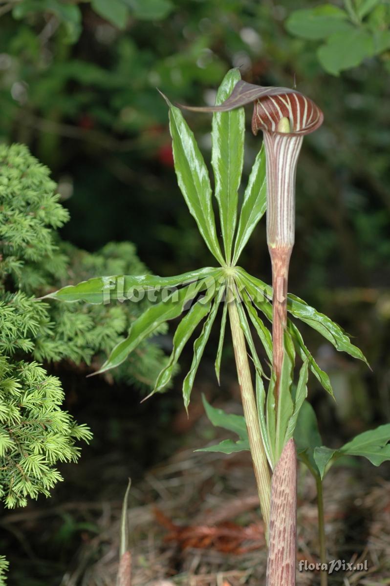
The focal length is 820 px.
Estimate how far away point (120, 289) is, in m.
0.593
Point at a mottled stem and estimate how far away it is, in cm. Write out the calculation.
Position in the image: (249, 412)
Opposite edges: (230, 283), (267, 536)
Span in the image = sqrt((267 - 230)**2 + (536 - 283)**2) = 256 px
Actual span ~ 19.2 cm
Distance from the camera = focal length * actual span / span in the image = 820 * 19.2 / 256 = 61.5 cm
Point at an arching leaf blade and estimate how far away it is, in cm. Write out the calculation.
Position in the image: (228, 158)
Opposite edges: (227, 262), (230, 69)
Span in the image = sqrt((230 - 227)**2 + (262 - 69)**2) = 193 px
Actual span ~ 14.7 cm
Distance from the camera = focal length * actual span / span in the image = 820 * 14.7 / 193 = 62.5 cm
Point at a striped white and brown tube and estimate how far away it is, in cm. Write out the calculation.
Position in the image: (283, 156)
Opposite edges: (277, 245), (287, 93)
Span in the image = sqrt((287 - 277)**2 + (245 - 93)**2) = 152 px
Actual span ~ 10.6 cm
Distance from the camera = focal length * actual span / span in the image = 820 * 10.6 / 152 = 57.2 cm
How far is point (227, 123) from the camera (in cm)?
61.6
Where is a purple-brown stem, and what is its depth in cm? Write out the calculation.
Position in the image: (279, 305)
Opposite edges: (276, 408), (280, 246)
Span in the image = sqrt((280 - 276)**2 + (408 - 246)**2) = 162 px
Actual span ~ 11.6 cm
Distance from the camera = focal length * actual span / span in the image = 820 * 11.6 / 162 = 58.7 cm
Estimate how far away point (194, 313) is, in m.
0.598
